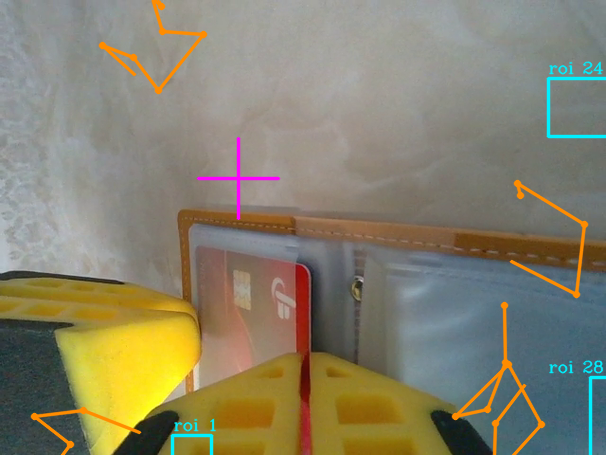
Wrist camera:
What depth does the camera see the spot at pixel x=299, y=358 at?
about 8.5 centimeters

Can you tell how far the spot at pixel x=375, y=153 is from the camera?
about 8.3 centimeters

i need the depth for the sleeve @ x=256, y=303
about 11.2 centimeters

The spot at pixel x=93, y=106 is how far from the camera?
about 18.1 centimeters

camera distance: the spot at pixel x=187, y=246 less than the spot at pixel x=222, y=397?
no

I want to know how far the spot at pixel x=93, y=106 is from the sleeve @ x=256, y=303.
about 14.0 centimeters

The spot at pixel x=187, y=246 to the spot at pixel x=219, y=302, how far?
about 2.7 centimeters

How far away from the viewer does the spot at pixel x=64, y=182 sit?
about 22.8 centimeters

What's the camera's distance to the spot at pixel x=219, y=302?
about 12.6 centimeters

